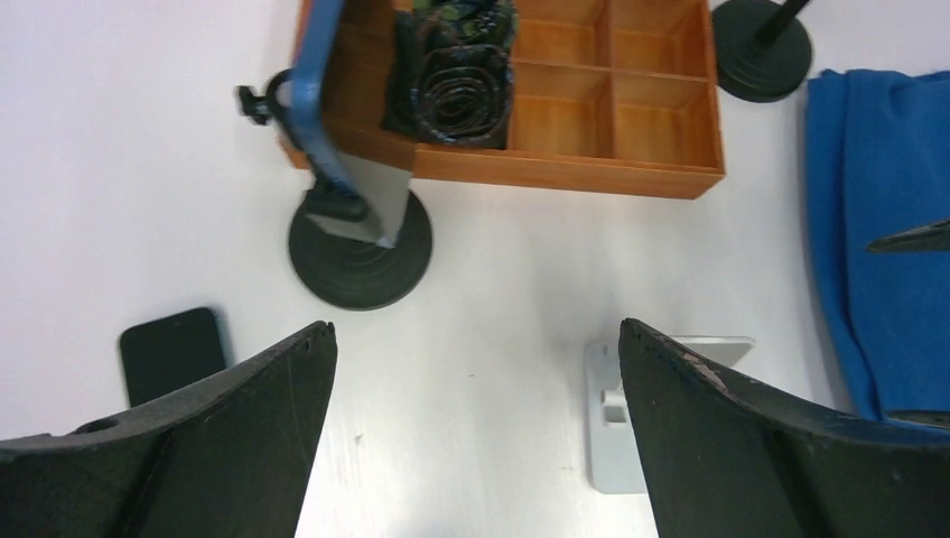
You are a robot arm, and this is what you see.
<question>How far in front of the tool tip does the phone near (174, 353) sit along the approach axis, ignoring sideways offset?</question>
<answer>roughly 0.094 metres</answer>
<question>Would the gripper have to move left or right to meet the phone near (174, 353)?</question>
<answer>left</answer>
